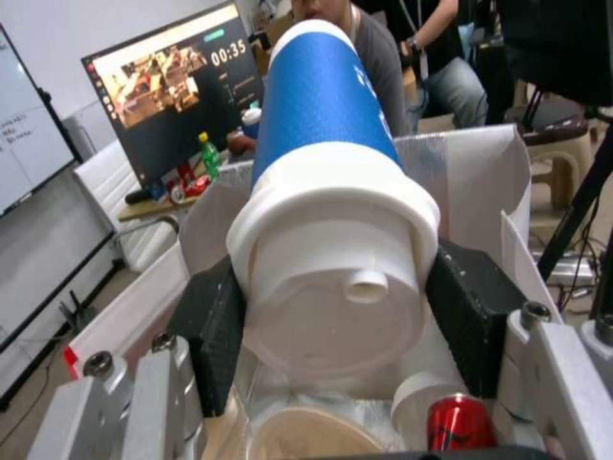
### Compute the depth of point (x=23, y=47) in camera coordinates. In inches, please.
About 79.8 inches.

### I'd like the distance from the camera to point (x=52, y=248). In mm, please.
That's 2238 millimetres.

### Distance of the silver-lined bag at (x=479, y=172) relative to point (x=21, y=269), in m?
That's roughly 2.752 metres.

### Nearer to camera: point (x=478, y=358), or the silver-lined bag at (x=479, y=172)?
Closer: point (x=478, y=358)

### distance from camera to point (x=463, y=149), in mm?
Roughly 259 millimetres.

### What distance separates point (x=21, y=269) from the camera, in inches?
81.2 inches, roughly.

